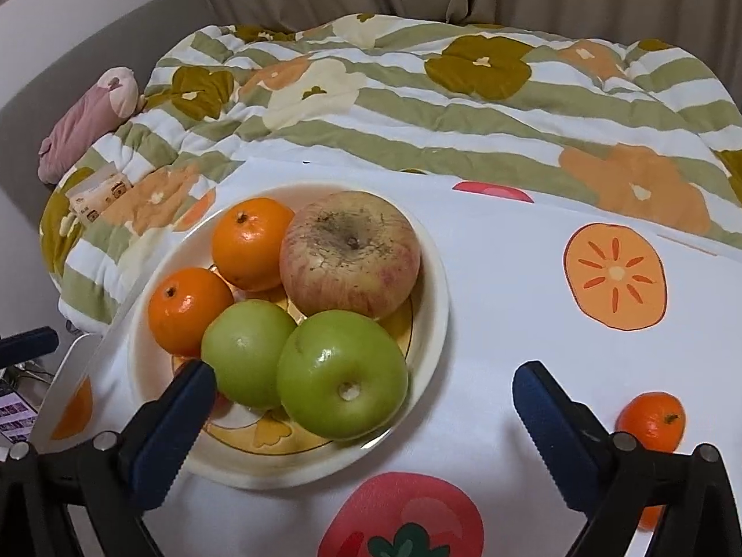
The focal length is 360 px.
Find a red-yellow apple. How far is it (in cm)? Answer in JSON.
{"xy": [350, 254], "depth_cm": 16.0}
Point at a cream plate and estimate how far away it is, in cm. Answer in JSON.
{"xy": [433, 296], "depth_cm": 17.4}
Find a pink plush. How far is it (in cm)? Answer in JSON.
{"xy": [88, 122], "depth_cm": 71.1}
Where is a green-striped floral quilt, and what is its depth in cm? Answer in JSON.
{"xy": [476, 111], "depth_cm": 61.6}
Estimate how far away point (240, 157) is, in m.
0.720
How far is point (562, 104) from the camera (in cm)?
54.9
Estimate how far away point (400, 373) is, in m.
0.133
